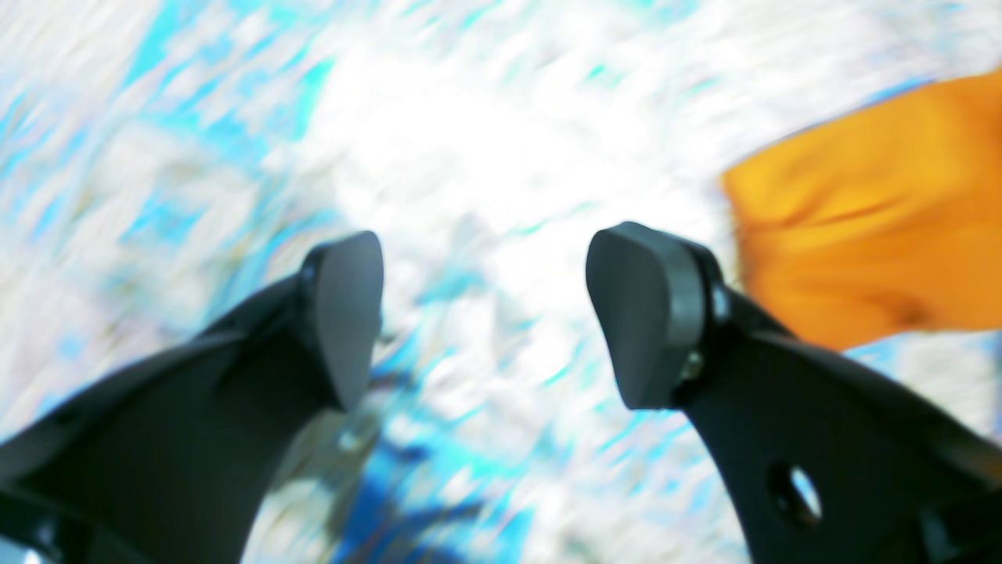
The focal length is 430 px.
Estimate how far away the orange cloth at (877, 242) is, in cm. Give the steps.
True span ≈ 13.5 cm
Edges: (860, 110), (890, 333)
Span in pixels = √((890 − 860)² + (333 − 110)²) = 225 px
Depth = focal length × true span ÷ span in pixels = 430 × 13.5 ÷ 225 = 25.8 cm
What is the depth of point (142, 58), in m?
0.21
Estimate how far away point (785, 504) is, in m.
0.07
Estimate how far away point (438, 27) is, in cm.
22.8
